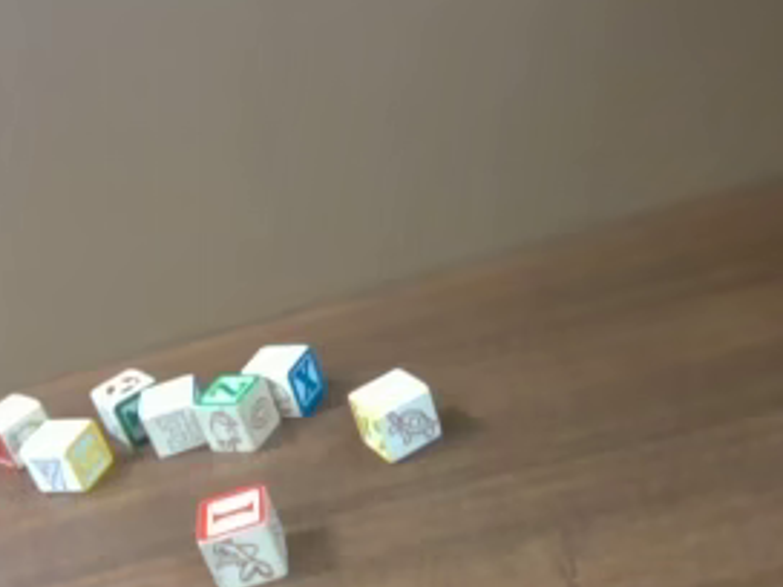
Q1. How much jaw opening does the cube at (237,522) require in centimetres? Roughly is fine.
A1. 3

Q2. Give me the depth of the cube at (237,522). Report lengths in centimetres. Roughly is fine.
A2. 39

